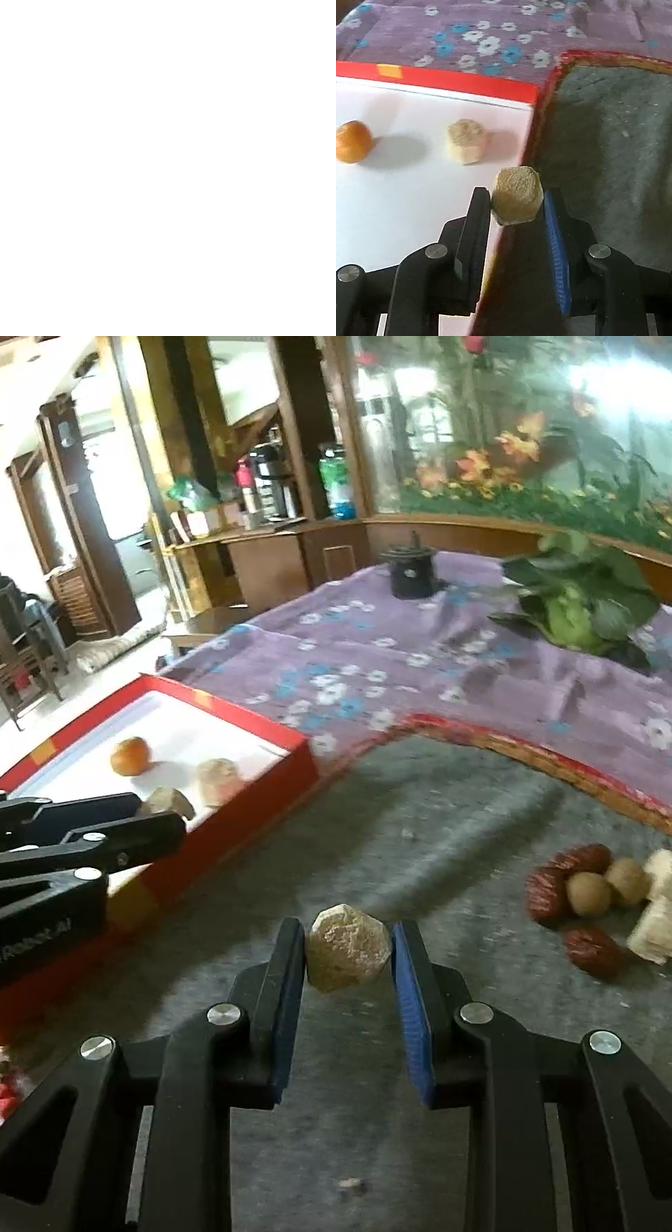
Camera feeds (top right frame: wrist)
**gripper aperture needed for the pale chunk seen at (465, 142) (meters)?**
0.027 m

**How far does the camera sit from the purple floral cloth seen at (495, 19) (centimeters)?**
32.9 cm

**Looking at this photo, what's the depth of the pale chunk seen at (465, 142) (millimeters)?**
193 mm

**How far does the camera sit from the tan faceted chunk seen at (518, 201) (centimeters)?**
12.0 cm

